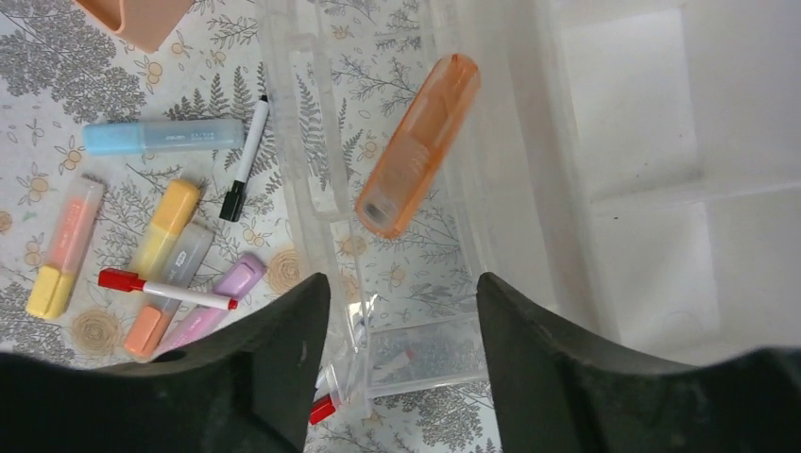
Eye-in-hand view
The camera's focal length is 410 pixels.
With one ping from a sonar on the camera, would it pick up the echo off the orange highlighter seen at [399, 183] after the one off the yellow highlighter seen at [181, 193]? Return JSON.
=> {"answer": "no"}
If the camera's far clipping plane were pulled steadily inward, which of the orange highlighter seen at [399, 183] or the yellow highlighter seen at [181, 193] would get clipped first? Return JSON.
=> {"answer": "the yellow highlighter"}
Which way would a fan aimed from the yellow highlighter seen at [181, 193] at the orange highlighter seen at [399, 183] push the air, left or right as seen by the camera? Return JSON.
=> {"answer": "right"}
Name the side of the yellow highlighter seen at [181, 193] where the orange highlighter seen at [399, 183] isn't, left or right. Return JSON.
=> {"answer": "left"}
